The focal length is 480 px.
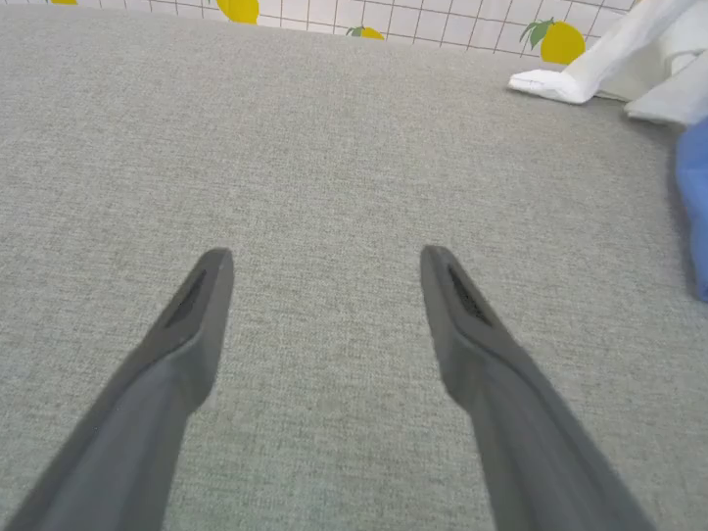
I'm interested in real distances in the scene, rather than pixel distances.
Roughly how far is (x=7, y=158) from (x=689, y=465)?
30.3cm

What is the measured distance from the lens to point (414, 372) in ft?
0.553

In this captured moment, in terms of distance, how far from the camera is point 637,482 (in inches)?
6.21

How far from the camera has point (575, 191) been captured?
248mm

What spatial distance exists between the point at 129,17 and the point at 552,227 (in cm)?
36.0

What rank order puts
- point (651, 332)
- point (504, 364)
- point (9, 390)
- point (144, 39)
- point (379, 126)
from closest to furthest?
point (504, 364) < point (9, 390) < point (651, 332) < point (379, 126) < point (144, 39)

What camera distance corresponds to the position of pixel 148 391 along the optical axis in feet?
0.232

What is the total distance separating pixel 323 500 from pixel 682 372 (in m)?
0.138

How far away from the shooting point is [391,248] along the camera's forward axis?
0.203 metres

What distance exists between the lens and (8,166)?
0.209 m

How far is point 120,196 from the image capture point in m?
0.203

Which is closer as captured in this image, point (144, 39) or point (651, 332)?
point (651, 332)

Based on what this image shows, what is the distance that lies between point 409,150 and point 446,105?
64 millimetres

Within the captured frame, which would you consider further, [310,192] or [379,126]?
[379,126]

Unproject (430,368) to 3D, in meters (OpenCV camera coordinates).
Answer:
(0.026, 0.035, 0.170)

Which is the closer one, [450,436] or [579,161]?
[450,436]

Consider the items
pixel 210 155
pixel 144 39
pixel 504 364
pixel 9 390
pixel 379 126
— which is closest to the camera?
pixel 504 364

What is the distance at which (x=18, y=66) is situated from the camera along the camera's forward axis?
27.5 cm

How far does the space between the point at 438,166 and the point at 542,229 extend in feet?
0.193

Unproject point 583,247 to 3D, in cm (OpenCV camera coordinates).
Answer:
(10.1, -0.9, 22.0)

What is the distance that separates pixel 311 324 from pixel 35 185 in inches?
5.72

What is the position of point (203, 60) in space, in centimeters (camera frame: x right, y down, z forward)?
(-10.1, -13.8, 30.4)

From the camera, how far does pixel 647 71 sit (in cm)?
31.6
